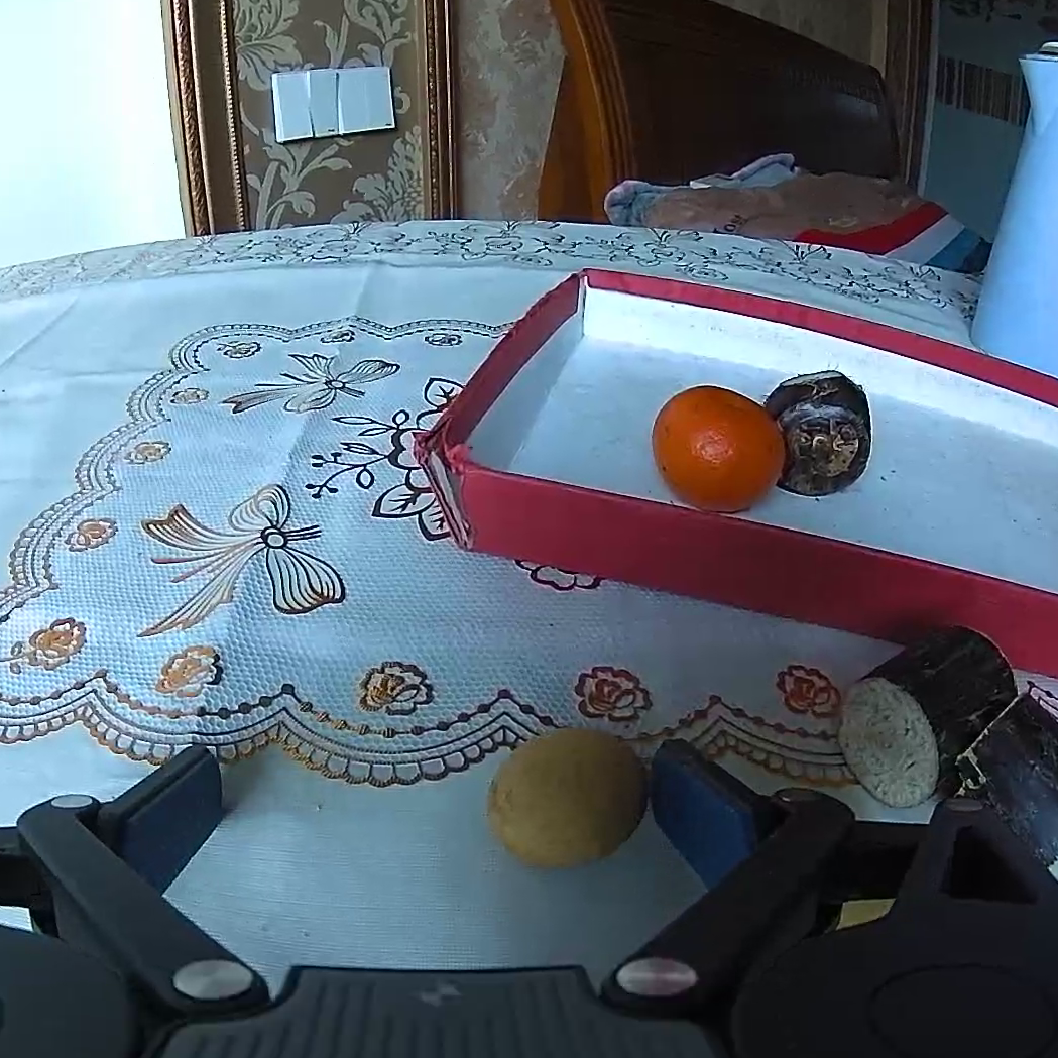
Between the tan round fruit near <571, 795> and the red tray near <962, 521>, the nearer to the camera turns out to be the tan round fruit.
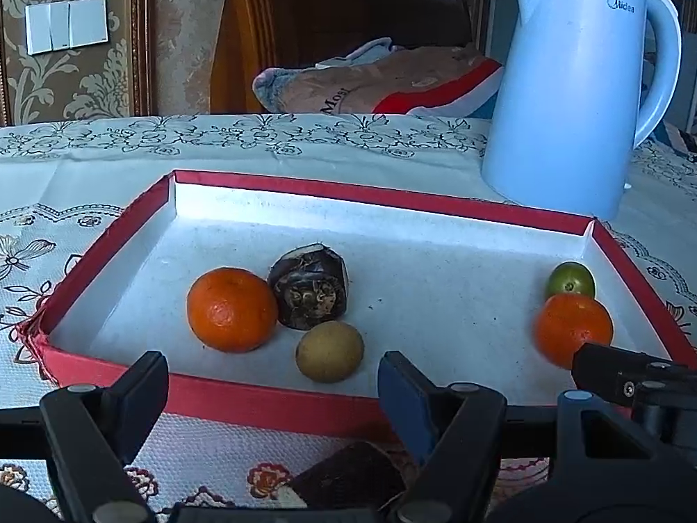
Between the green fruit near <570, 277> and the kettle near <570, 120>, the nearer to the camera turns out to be the green fruit.
